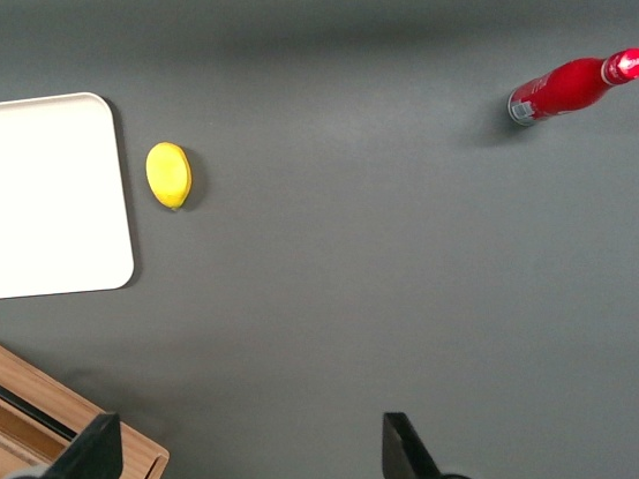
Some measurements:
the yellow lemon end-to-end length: 8.2 cm
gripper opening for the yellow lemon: 5.7 cm
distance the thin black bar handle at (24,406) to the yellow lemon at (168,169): 34.3 cm
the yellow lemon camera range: 57.1 cm
